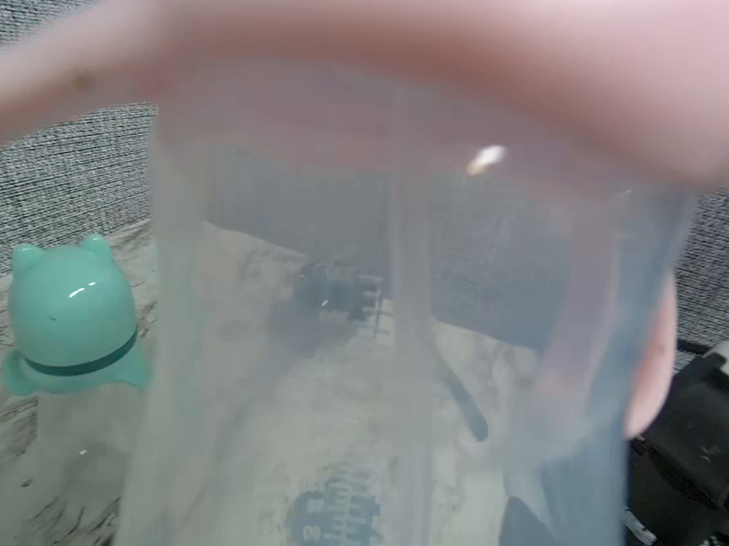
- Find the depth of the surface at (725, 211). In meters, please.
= 0.565
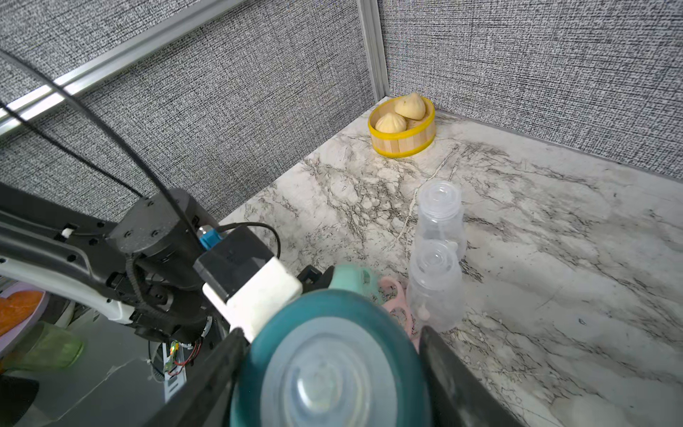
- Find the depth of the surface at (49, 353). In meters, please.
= 0.508
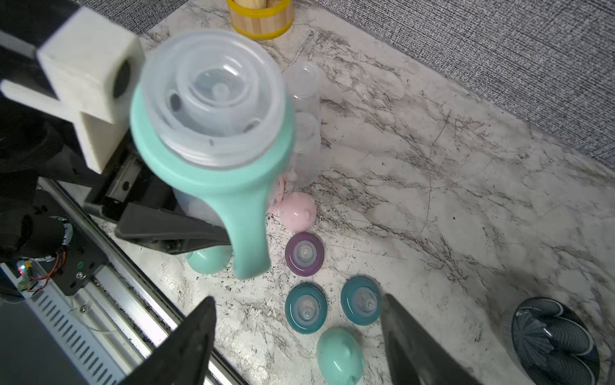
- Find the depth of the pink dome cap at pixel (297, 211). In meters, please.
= 0.358
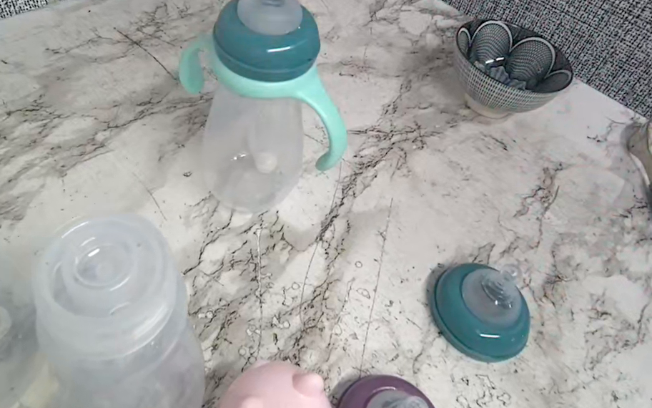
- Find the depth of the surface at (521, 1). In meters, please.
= 0.651
